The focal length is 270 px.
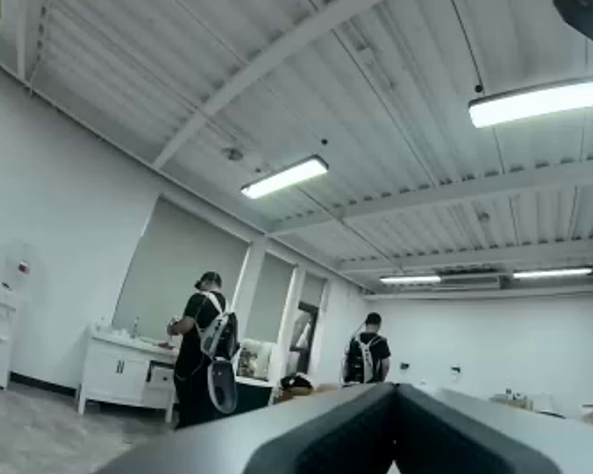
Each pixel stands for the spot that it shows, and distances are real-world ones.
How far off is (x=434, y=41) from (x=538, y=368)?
4.747 meters

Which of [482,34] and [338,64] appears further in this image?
[338,64]

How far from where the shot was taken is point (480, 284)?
3.770m

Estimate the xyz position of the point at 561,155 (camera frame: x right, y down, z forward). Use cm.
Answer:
(216.3, -79.1, 150.2)

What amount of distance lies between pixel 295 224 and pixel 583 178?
11.500 feet

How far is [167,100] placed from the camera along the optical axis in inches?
99.67

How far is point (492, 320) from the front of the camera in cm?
358.6

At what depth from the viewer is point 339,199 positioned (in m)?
3.275

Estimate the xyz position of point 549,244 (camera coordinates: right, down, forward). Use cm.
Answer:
(335.1, 2.9, 254.3)

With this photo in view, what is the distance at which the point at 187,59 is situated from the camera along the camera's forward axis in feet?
6.749

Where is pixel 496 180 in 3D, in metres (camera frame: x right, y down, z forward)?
(1.809, -0.589, 2.011)

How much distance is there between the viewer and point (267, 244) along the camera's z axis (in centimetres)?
458.3

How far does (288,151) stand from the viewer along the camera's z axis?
277.1cm

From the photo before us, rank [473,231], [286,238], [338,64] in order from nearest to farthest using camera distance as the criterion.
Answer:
1. [338,64]
2. [473,231]
3. [286,238]

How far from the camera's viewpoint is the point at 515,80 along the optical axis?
1260mm

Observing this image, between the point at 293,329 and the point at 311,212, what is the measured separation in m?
2.305

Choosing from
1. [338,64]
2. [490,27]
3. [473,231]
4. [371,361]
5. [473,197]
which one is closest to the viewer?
[490,27]

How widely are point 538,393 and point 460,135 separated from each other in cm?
420.3

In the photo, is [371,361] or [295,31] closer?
[295,31]

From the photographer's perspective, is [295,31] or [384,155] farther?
[384,155]

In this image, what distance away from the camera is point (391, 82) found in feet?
5.618

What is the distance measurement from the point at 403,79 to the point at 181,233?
3.300 m

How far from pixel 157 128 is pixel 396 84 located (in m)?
2.560
